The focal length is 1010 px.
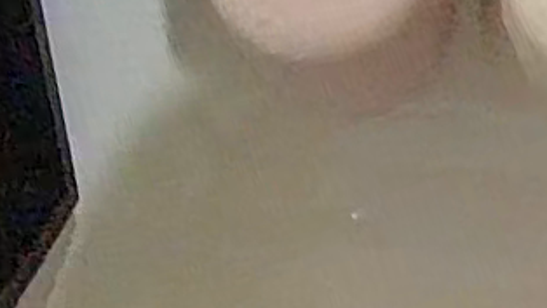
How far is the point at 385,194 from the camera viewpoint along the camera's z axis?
456mm

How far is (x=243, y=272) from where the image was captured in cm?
50.6

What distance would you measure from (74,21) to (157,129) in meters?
0.064

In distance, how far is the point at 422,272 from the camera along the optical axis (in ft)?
1.576

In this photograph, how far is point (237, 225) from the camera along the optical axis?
0.492 m

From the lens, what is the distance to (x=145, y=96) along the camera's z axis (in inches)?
18.34

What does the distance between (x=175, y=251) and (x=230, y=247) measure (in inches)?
1.15

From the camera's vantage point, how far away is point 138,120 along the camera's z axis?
18.63 inches

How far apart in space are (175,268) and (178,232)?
0.023 metres

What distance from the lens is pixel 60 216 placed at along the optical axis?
458 millimetres

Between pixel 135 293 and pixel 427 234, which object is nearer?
pixel 427 234

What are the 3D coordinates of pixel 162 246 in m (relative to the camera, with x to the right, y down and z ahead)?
(-0.056, 0.046, 0.505)

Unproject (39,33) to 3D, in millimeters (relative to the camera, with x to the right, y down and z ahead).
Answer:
(-106, -54, 451)

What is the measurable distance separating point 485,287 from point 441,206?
0.053m

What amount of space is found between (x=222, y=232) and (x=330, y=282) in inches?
2.29

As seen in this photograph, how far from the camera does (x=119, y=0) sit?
1.448ft

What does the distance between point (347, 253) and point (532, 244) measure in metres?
0.084

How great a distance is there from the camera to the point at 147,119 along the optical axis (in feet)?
1.547

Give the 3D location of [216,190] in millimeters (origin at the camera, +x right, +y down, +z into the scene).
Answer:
(-27, 18, 483)
